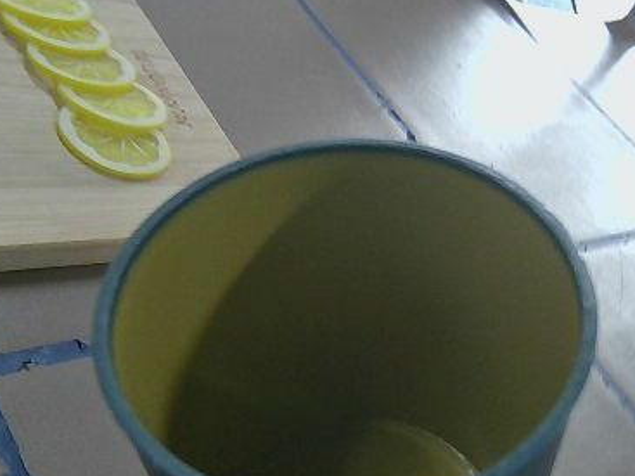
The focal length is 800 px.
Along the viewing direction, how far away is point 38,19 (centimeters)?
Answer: 47.6 centimeters
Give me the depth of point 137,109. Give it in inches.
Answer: 18.3 inches
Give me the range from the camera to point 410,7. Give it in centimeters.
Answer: 87.3 centimeters
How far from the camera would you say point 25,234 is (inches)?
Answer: 14.5 inches
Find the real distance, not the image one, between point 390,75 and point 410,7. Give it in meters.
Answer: 0.183 meters
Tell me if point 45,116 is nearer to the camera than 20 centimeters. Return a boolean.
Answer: false
